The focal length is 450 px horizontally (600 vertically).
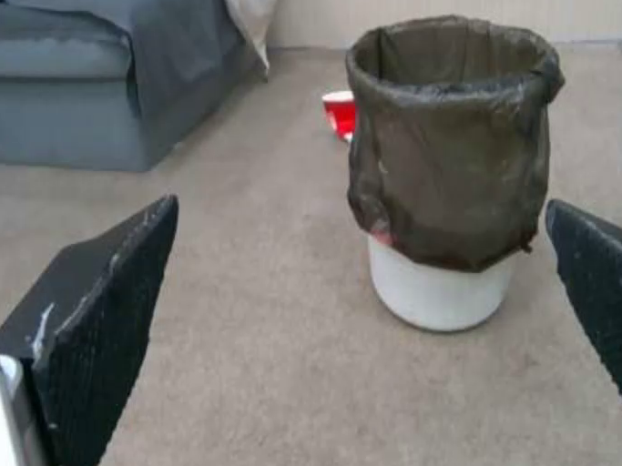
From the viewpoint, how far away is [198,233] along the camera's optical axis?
0.807 metres

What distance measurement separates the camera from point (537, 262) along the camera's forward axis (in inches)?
26.48

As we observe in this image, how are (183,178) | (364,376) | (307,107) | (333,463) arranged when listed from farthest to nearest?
1. (307,107)
2. (183,178)
3. (364,376)
4. (333,463)

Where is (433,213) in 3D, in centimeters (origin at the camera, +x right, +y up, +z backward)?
(13.5, 1.6, -50.0)

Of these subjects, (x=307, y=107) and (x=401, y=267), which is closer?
(x=401, y=267)

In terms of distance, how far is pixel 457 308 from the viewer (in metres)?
0.557

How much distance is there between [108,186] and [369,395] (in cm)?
70.4

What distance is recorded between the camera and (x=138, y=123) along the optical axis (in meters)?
0.933

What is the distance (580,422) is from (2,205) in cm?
106.0

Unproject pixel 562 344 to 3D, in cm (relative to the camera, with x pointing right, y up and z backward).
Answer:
(30.9, -10.3, -55.4)

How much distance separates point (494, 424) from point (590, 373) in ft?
0.445

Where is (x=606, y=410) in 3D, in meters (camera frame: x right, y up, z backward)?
(0.316, -0.142, -0.485)

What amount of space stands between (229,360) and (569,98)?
38.61 inches

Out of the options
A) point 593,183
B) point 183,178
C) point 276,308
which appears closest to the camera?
point 276,308

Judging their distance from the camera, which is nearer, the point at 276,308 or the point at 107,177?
the point at 276,308

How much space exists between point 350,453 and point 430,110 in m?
0.277

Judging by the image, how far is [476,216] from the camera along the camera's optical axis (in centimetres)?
49.7

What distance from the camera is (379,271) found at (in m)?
0.622

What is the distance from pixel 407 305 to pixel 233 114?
0.776 m

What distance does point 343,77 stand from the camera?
4.418 feet

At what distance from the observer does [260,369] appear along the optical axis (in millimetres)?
568

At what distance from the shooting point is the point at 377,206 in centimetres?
54.4

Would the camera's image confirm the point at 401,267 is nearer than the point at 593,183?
Yes
